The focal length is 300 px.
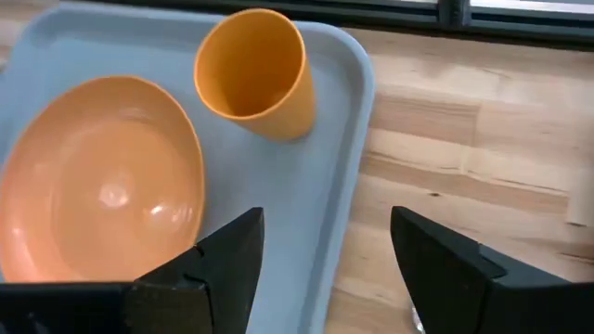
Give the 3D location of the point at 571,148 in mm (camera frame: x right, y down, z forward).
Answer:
(219, -16, 241)

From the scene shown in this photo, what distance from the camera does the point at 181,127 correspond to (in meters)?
0.30

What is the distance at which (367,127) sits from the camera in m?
0.26

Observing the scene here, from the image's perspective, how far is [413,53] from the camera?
28.2 cm

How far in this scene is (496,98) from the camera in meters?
0.26

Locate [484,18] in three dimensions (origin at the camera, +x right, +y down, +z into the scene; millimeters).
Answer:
(161, -132, 261)

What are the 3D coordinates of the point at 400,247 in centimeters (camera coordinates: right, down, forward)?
(3.2, 2.5, 9.6)

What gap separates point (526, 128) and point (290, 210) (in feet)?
0.71

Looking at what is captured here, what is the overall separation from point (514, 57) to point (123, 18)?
1.391 ft

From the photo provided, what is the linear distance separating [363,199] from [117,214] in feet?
0.85

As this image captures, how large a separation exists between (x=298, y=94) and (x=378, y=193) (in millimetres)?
118

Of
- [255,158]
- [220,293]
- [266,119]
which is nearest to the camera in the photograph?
[220,293]

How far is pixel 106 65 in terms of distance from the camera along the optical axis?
0.37m

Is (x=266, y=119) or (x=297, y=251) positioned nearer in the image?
(x=266, y=119)

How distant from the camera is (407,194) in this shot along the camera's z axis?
26.1cm

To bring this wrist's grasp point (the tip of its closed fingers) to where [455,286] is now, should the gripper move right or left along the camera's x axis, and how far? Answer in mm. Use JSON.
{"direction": "right", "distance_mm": 25}

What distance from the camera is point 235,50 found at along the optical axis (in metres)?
0.23

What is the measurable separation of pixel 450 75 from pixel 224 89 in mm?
202

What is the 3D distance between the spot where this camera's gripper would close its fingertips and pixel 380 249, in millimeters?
167

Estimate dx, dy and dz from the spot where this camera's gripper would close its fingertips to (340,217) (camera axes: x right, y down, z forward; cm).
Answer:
(2.3, 2.4, 15.2)

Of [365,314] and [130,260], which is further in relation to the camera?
[130,260]

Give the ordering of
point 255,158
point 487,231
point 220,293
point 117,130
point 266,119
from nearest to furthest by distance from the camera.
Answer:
point 220,293 < point 266,119 < point 487,231 < point 255,158 < point 117,130

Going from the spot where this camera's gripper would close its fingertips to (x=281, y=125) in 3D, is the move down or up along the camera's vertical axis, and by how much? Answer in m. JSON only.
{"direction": "up", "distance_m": 0.051}

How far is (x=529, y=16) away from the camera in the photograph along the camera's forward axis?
0.830 ft

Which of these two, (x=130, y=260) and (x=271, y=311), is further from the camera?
(x=130, y=260)

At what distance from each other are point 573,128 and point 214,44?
0.29 m

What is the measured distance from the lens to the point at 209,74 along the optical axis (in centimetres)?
22.2
